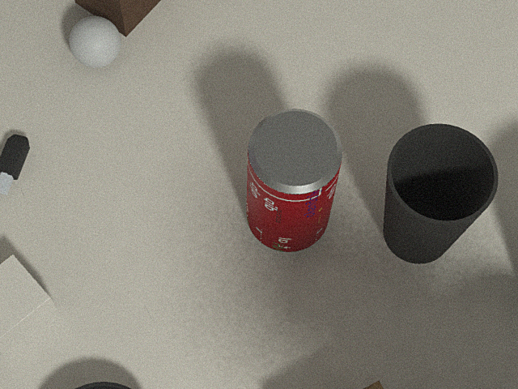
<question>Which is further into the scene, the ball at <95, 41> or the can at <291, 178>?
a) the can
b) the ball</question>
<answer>b)</answer>
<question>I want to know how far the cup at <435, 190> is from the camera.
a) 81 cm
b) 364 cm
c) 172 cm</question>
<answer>a)</answer>
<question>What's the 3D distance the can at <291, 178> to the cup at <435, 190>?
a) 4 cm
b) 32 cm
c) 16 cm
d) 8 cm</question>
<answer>c)</answer>
